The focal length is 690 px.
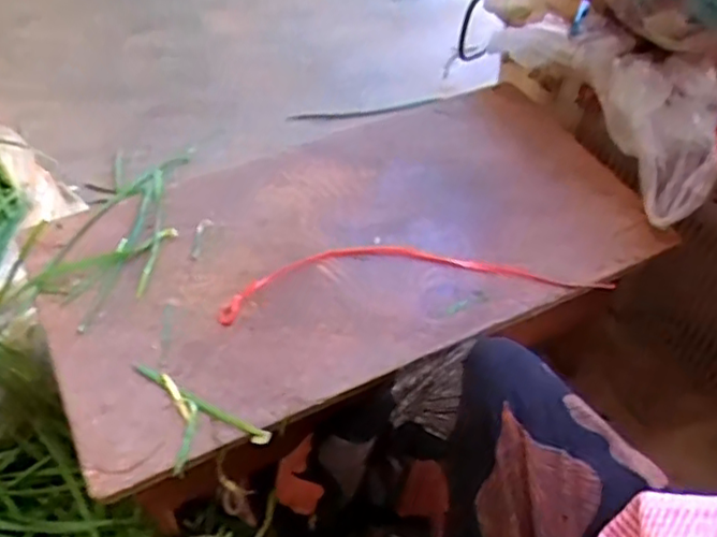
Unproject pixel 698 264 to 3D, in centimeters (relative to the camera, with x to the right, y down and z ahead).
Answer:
(37.8, -0.4, 76.8)

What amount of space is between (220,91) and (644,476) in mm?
956

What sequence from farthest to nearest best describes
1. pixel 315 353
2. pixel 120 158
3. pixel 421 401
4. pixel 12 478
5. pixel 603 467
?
pixel 120 158 → pixel 12 478 → pixel 315 353 → pixel 421 401 → pixel 603 467

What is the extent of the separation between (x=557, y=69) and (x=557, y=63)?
2.0cm

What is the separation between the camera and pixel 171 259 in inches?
25.20

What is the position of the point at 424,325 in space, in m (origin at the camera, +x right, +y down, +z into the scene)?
(0.058, 0.051, 0.607)

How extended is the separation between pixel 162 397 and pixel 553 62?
515mm

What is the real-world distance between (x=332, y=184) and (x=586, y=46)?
0.941 feet

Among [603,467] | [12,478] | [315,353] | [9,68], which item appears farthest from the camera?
[9,68]

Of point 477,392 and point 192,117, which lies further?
point 192,117

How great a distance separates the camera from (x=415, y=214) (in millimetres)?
699

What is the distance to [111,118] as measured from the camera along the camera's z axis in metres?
1.170

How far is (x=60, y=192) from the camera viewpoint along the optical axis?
0.884m

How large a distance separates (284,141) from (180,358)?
1.981ft

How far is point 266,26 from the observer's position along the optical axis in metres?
1.223

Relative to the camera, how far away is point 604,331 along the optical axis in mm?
860

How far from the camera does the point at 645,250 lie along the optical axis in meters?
0.665

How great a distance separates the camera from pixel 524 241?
26.57 inches

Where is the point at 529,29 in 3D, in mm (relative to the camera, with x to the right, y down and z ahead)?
(183, -256, 739)

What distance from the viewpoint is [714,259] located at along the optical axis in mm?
750

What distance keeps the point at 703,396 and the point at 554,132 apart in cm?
37.1

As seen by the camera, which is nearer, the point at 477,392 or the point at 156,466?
the point at 477,392

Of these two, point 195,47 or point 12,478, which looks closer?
point 12,478
